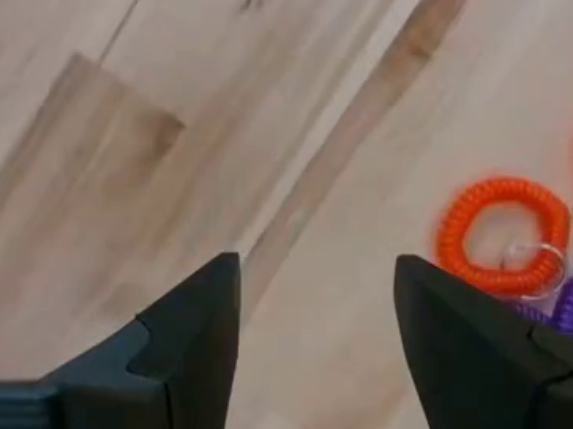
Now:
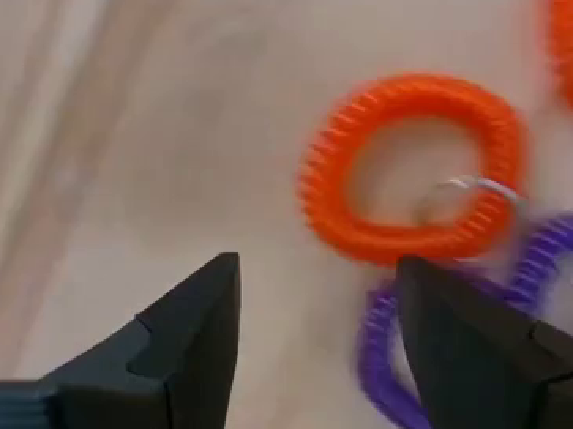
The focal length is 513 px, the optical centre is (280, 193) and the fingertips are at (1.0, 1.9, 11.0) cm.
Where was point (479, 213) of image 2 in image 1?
[540, 266]
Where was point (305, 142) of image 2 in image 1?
[443, 209]
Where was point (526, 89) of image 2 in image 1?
[571, 194]
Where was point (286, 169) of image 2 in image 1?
[428, 225]
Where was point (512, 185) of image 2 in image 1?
[561, 249]
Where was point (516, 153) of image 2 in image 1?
[564, 231]
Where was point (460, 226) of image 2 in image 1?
[529, 273]
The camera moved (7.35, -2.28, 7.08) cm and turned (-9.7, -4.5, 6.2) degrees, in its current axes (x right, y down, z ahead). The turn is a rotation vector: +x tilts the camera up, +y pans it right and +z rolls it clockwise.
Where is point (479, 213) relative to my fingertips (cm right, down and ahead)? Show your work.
In image 1: (540, 266)
Lens distortion: small
Without the rotation = (540, 266) rotated by (9.7, 4.5, -6.2) degrees = (593, 148)
Parallax in x = 593 − 479 = 114 px
Pixels from centre = 593 − 280 = 313 px
Depth = (focal length × move right − pixels from centre × move ahead) / parallax = (513 × 7.35 − 313 × 7.08) / 114 = (3770.55 − 2216.04) / 114 = 1554.51 / 114 = 13.6 cm
Right of the camera = (x − centre x) × depth / focal length = (479 − 280) × 13.6 / 513 = 5.3 cm
Down from the camera = (y − centre y) × depth / focal length = (213 − 193) × 13.6 / 513 = 0.5 cm
From the fingertips = (right, down, depth) − fingertips = (5.3, 0.5, 13.6) − (1.0, 1.9, 11.0) = (4.3, -1.4, 2.6) cm
Between the fingers? no
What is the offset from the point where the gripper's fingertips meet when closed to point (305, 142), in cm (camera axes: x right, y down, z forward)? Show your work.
In image 1: (443, 209)
Lens distortion: small
Without the rotation = (443, 209) rotated by (9.7, 4.5, -6.2) degrees = (487, 100)
Parallax in x = 487 − 305 = 182 px
Pixels from centre = 487 − 280 = 207 px
Depth = (focal length × move right − pixels from centre × move ahead) / parallax = (513 × 7.35 − 207 × 7.08) / 182 = (3770.55 − 1465.56) / 182 = 2304.99 / 182 = 12.7 cm
Right of the camera = (x − centre x) × depth / focal length = (305 − 280) × 12.7 / 513 = 0.6 cm
Down from the camera = (y − centre y) × depth / focal length = (142 − 193) × 12.7 / 513 = -1.3 cm
From the fingertips = (right, down, depth) − fingertips = (0.6, -1.3, 12.7) − (1.0, 1.9, 11.0) = (-0.4, -3.2, 1.7) cm
Between the fingers? no
